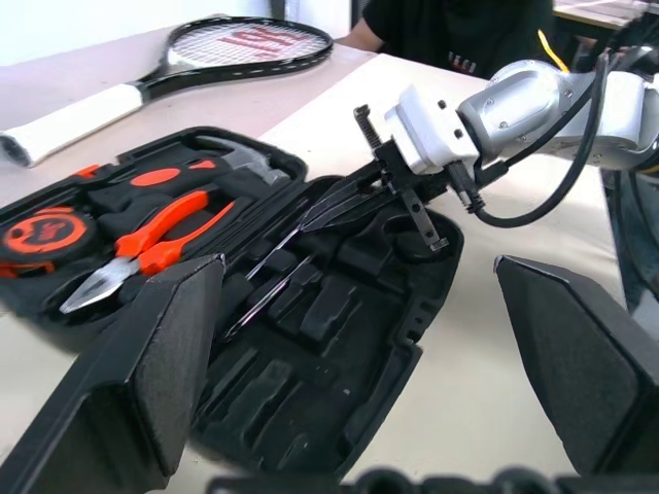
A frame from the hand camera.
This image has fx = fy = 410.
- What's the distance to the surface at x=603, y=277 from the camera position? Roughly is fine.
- 33 centimetres
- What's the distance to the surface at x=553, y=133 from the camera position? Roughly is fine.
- 25 centimetres
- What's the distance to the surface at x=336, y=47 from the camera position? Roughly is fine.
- 75 centimetres
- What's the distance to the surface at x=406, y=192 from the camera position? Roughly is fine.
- 26 centimetres
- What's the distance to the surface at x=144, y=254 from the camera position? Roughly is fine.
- 26 centimetres
